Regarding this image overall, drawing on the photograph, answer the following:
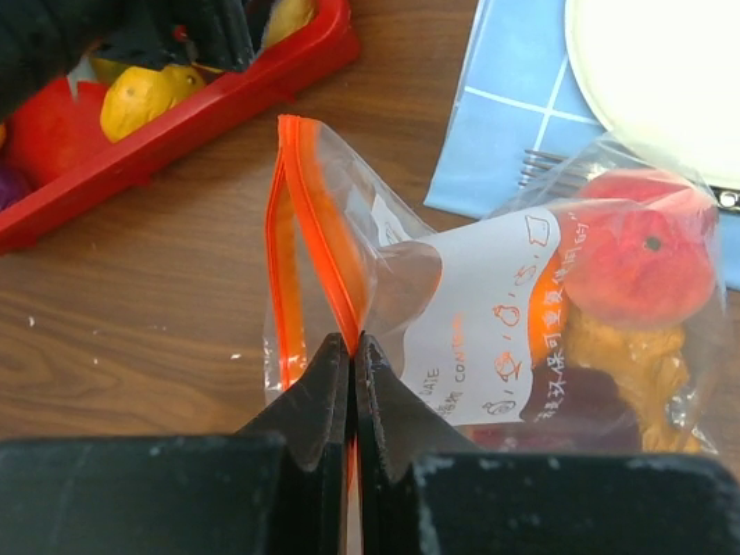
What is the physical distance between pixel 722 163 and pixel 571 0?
128 mm

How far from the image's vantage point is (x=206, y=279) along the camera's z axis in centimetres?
43.9

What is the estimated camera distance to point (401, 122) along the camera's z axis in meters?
0.376

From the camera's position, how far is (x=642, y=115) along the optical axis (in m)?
0.313

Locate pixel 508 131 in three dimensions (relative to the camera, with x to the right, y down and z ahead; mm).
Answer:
(88, -93, 346)

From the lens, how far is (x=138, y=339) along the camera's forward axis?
1.534 feet

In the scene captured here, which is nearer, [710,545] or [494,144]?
[710,545]

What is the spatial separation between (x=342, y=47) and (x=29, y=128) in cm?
32.7

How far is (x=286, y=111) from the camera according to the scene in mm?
406

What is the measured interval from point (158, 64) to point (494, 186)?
0.207 meters

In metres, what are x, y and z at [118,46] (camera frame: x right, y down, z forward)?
(-0.121, -0.111, 0.258)

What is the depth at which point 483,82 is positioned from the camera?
1.150 feet

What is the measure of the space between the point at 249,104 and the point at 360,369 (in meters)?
0.308

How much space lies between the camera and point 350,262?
136mm

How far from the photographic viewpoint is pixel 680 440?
0.309m

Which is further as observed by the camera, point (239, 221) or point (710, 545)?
point (239, 221)

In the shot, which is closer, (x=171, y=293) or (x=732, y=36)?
(x=732, y=36)

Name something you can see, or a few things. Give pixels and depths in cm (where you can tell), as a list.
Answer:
- clear crinkly plastic zip-top bag (486, 310)
- blue checked cloth (513, 88): 34.5 cm
- white plate (693, 47): 30.5 cm
- red-orange round fruit (631, 249)
